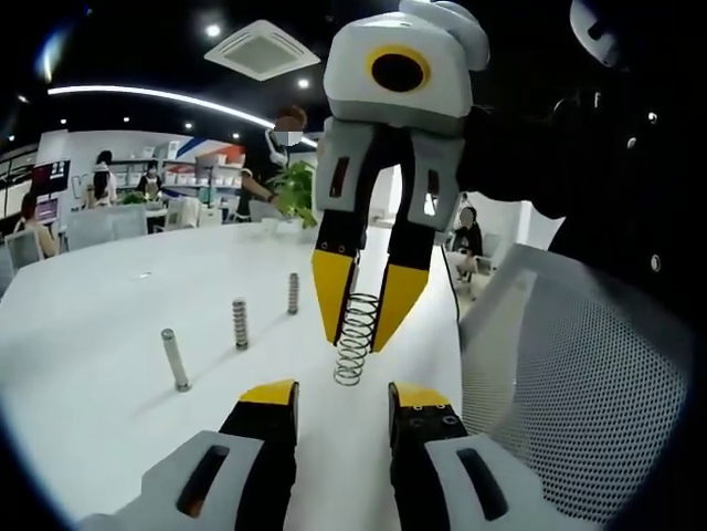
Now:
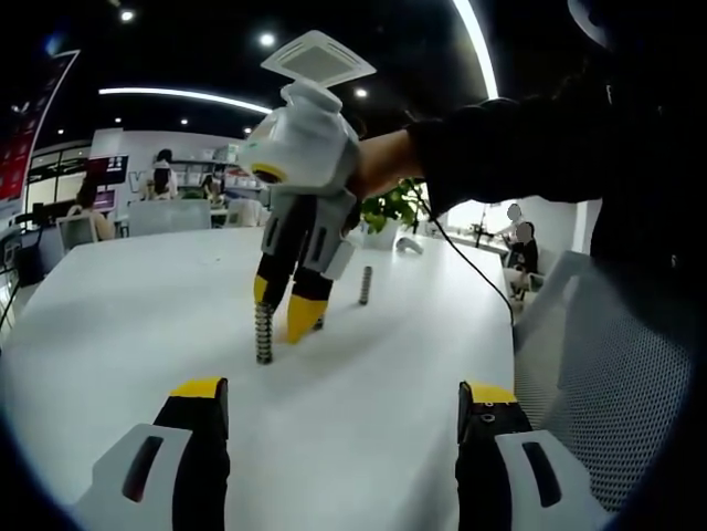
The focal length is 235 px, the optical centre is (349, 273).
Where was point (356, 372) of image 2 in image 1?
hidden
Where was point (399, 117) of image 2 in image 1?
hidden
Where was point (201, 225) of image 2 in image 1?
[138, 231]
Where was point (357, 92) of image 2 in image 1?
[299, 82]
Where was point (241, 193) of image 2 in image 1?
[181, 190]
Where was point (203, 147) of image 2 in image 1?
[144, 145]
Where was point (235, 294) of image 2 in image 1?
[164, 312]
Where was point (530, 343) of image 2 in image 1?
[479, 340]
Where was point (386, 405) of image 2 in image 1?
[320, 434]
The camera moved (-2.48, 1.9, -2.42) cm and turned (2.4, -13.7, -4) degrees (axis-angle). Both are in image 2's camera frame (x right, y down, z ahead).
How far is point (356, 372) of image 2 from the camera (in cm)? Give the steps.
Same point in image 1: hidden, so can't triangulate
Estimated depth ≈ 20.2 cm
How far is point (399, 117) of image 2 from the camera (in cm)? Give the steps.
Same point in image 1: hidden, so can't triangulate
Estimated depth ≈ 351.8 cm
